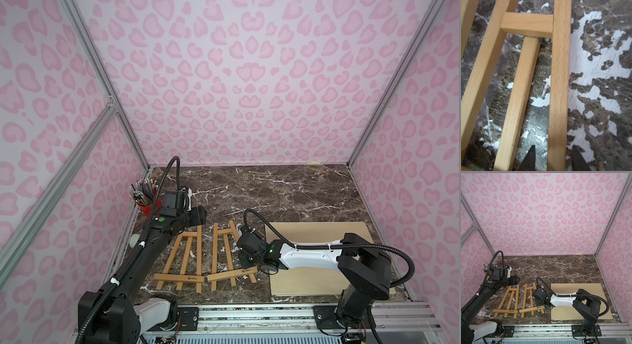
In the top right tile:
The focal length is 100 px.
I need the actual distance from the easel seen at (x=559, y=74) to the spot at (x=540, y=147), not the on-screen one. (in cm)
8.8 cm
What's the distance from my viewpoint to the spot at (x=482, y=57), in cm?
12.0 cm
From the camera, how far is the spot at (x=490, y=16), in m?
0.173 m
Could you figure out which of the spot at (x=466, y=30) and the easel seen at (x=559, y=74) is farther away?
the spot at (x=466, y=30)
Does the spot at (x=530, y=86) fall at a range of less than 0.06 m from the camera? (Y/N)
N
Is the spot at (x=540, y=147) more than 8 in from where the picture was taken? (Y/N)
N
